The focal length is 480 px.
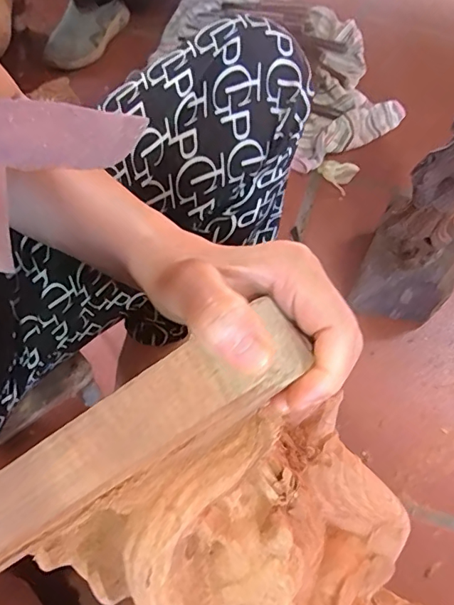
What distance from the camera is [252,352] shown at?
18.5 centimetres

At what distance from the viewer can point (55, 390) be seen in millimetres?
539

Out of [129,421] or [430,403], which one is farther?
[430,403]

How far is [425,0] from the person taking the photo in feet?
3.866

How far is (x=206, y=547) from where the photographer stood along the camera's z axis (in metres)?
0.259

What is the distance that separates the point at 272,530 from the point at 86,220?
206 millimetres

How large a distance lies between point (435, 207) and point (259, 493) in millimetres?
423

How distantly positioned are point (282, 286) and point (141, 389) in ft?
0.251

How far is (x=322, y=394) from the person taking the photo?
205mm

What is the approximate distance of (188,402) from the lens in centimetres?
20.3

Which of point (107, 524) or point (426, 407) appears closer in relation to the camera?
point (107, 524)

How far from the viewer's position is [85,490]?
0.684 ft

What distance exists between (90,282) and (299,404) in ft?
0.869

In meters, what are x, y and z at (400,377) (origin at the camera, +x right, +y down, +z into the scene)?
(0.250, 0.109, 0.686)

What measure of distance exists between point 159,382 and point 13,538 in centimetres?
9.8

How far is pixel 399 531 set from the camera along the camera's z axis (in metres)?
0.381

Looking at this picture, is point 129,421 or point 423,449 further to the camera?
point 423,449

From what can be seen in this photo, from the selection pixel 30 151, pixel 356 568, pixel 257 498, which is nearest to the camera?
pixel 30 151

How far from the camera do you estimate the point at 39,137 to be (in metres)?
0.190

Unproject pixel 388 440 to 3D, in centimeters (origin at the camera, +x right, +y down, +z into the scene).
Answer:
(21.7, 18.7, 64.1)

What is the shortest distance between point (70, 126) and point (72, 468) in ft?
0.468

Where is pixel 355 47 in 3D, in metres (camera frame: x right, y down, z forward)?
(0.266, -0.528, 1.008)

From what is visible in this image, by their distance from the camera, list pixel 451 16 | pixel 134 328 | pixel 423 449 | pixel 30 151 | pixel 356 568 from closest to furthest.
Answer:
1. pixel 30 151
2. pixel 356 568
3. pixel 134 328
4. pixel 423 449
5. pixel 451 16
